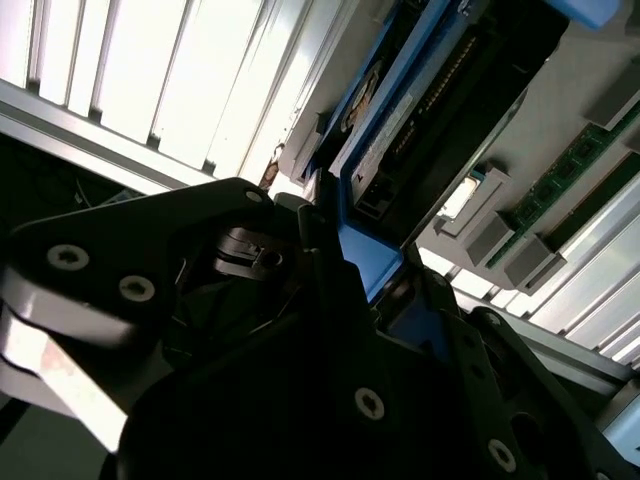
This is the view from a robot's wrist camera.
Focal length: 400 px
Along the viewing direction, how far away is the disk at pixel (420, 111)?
around 12.0 centimetres
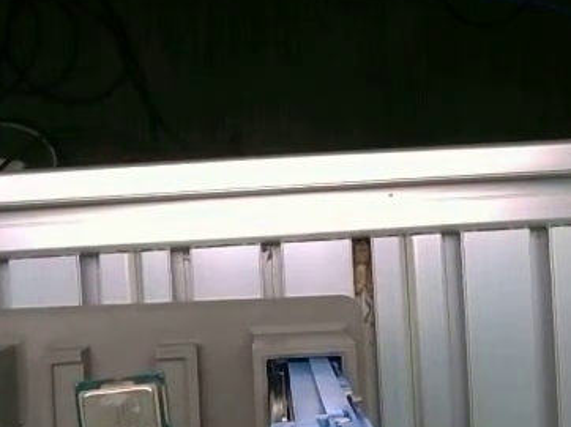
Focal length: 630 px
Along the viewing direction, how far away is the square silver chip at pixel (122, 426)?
around 24.9 centimetres
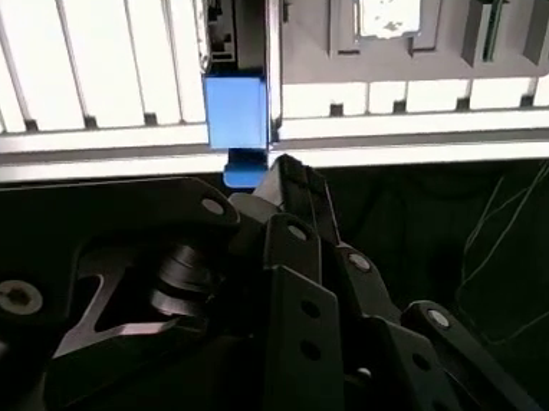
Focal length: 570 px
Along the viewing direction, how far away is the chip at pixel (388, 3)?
around 31.4 centimetres
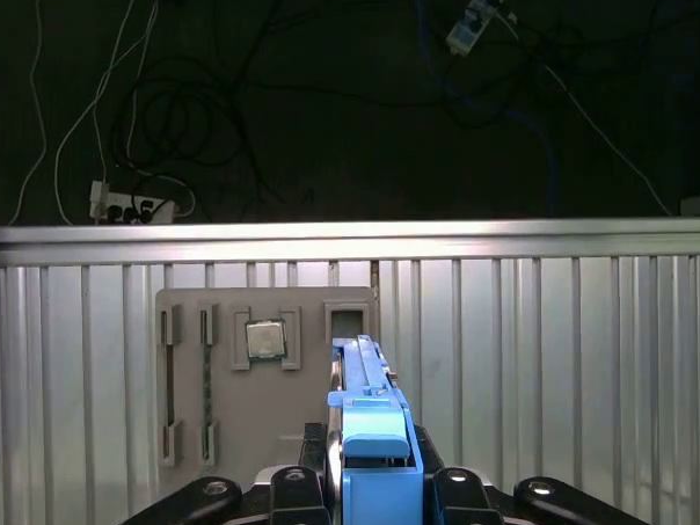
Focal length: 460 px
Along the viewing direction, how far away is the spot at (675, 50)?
around 132.2 centimetres
